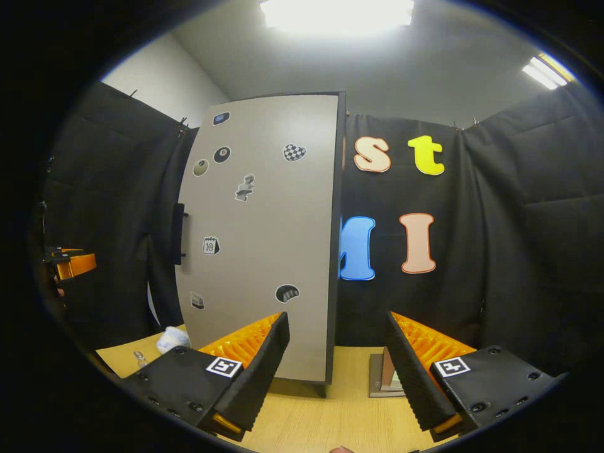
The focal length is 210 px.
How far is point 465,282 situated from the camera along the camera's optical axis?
0.61 m

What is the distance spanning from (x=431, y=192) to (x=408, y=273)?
432 millimetres

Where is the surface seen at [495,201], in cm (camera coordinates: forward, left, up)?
(52.6, -77.6, 12.7)

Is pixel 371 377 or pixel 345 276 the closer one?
pixel 371 377

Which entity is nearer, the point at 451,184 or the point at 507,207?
the point at 507,207

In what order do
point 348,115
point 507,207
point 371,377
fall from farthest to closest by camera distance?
point 348,115 → point 507,207 → point 371,377

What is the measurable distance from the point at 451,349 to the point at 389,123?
1.19m

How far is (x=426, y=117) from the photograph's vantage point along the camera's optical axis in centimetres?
86.8

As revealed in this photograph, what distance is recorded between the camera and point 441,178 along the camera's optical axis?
29.86 inches

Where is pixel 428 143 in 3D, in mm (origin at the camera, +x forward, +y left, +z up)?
(813, -640, 507)

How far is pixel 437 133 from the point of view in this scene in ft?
2.66

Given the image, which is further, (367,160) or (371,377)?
(367,160)

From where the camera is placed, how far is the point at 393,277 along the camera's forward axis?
2.451 feet

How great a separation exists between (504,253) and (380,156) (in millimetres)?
749

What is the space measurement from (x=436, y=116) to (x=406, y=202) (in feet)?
2.44

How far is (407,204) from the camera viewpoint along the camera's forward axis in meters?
0.79

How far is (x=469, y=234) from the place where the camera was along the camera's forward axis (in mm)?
641

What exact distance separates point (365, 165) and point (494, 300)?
34.91 inches

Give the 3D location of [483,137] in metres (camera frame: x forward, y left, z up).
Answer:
(0.575, -0.848, 0.518)

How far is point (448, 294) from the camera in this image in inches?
25.16

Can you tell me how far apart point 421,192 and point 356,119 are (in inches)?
23.54

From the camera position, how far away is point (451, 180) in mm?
740

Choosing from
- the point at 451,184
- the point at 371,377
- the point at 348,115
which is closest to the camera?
the point at 371,377
